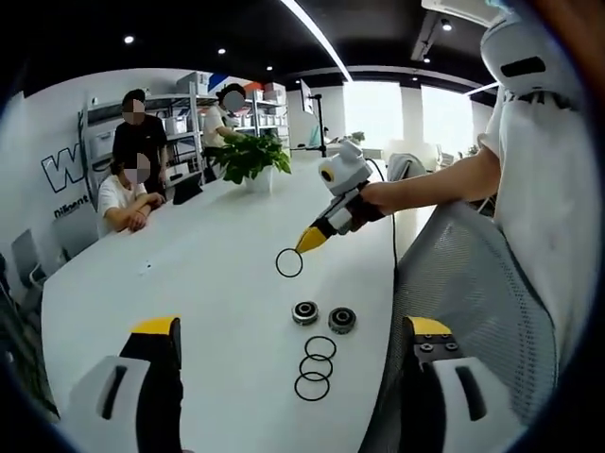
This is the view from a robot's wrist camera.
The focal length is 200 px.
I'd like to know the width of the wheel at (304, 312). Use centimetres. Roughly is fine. 4 centimetres
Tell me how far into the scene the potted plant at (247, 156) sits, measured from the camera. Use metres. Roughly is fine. 0.84 metres
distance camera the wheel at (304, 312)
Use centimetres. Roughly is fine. 29 centimetres
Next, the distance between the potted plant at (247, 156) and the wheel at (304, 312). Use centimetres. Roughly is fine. 76 centimetres
